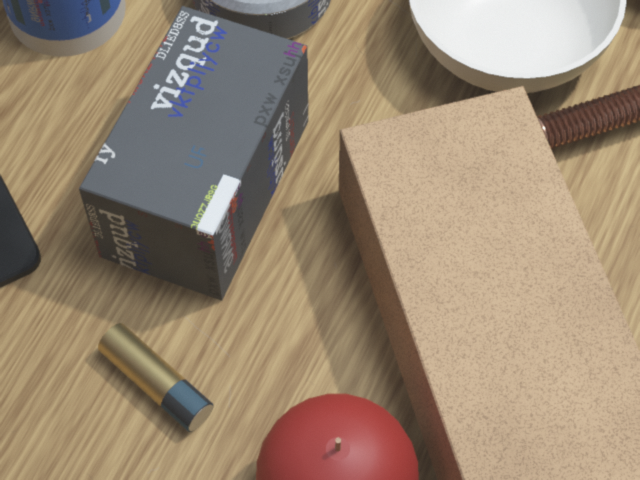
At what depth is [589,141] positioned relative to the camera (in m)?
0.751

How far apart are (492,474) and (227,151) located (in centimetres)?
20.4

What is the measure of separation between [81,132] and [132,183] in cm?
11.4

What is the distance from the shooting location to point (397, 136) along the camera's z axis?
680 mm

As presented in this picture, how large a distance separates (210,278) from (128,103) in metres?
0.098

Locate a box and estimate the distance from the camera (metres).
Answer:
[198, 152], 0.663 metres

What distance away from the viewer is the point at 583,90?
2.520ft

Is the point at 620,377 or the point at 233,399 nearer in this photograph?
the point at 620,377

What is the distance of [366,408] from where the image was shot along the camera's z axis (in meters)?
0.607

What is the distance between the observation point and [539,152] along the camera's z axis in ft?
2.216

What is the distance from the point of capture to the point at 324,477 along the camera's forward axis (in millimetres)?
584

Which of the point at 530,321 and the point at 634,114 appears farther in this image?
the point at 634,114

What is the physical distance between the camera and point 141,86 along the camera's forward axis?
682 mm

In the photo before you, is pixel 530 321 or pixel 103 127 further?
pixel 103 127

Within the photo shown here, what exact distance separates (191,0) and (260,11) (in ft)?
0.209

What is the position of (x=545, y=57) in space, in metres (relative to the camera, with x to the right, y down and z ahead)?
(0.130, -0.105, 0.774)

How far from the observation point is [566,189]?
665 mm

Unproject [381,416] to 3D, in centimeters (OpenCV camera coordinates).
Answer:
(2.8, 8.0, 60.7)
